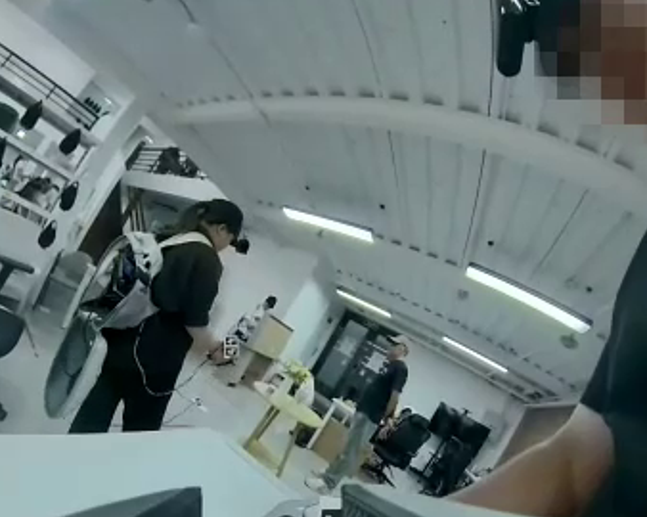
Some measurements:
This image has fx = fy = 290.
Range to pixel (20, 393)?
0.977 meters
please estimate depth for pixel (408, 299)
4.831 meters
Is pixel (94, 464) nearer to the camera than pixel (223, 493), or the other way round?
Pixel (94, 464)
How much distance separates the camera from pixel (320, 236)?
4.582 meters
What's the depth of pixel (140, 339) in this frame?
0.908 meters
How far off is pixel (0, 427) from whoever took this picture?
0.680 meters
